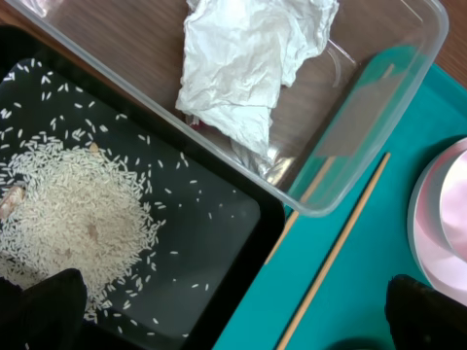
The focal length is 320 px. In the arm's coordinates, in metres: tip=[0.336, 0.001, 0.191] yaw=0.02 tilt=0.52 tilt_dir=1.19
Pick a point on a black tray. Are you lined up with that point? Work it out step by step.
Black tray: at (1, 47)
Spot straight below the gripper: (190, 216)
Offset right in the image ≈ -0.147 m
Offset up in the image ≈ 0.132 m
Image right, in the arm's axes = (cos(yaw), sin(yaw)) = (cos(0.02), sin(0.02)) = (1.000, 0.020)
Image up, in the arm's axes = (-sin(yaw), cos(yaw)) = (-0.020, 1.000)
Move = offset right · image right + offset up · image up = -0.147 · (1.000, 0.020) + 0.132 · (-0.020, 1.000) = (-0.150, 0.129) m
New position = tip + move = (0.336, 0.001) + (-0.150, 0.129) = (0.186, 0.130) m
Length of the move = √((-0.150)² + 0.129²) = 0.198 m
Lined up (within 0.02 m)? 0.198 ≥ 0.02, so no
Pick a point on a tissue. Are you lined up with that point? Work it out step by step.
Tissue: at (252, 38)
Spot straight below the gripper: (190, 216)
Offset right in the image ≈ 0.043 m
Offset up in the image ≈ 0.145 m
Image right, in the arm's axes = (cos(yaw), sin(yaw)) = (cos(0.02), sin(0.02)) = (1.000, 0.020)
Image up, in the arm's axes = (-sin(yaw), cos(yaw)) = (-0.020, 1.000)
Move = offset right · image right + offset up · image up = 0.043 · (1.000, 0.020) + 0.145 · (-0.020, 1.000) = (0.040, 0.146) m
New position = tip + move = (0.336, 0.001) + (0.040, 0.146) = (0.376, 0.147) m
Length of the move = √(0.040² + 0.146²) = 0.151 m
Lined up (within 0.02 m)? 0.151 ≥ 0.02, so no
